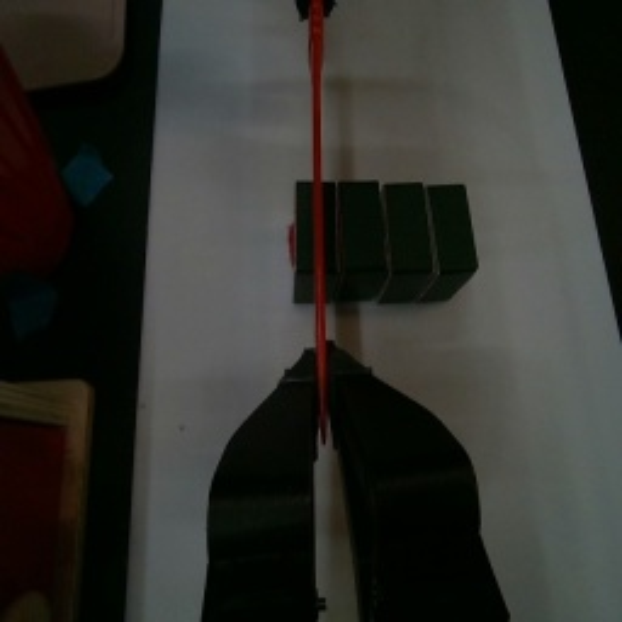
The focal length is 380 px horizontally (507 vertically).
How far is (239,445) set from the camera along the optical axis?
0.08 metres

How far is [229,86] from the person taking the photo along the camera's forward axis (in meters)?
0.22

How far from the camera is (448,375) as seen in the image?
194 mm

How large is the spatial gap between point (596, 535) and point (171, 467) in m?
0.21

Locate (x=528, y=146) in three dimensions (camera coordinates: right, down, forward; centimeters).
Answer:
(12.9, -7.4, 22.2)

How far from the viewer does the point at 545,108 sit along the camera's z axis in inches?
8.98

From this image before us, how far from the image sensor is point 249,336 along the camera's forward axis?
19.4cm

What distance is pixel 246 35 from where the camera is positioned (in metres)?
0.23

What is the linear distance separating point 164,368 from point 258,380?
0.05m

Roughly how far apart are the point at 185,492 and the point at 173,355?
0.05 meters

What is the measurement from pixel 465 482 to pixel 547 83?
0.24 metres

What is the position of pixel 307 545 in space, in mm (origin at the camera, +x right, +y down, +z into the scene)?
(-1, 33, 71)

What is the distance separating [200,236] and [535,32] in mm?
234

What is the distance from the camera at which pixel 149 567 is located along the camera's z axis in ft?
0.56

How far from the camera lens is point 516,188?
21.6 centimetres

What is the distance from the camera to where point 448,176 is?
0.714ft

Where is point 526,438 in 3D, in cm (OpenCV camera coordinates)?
(10.8, 4.8, 18.8)

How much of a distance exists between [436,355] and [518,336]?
0.05m
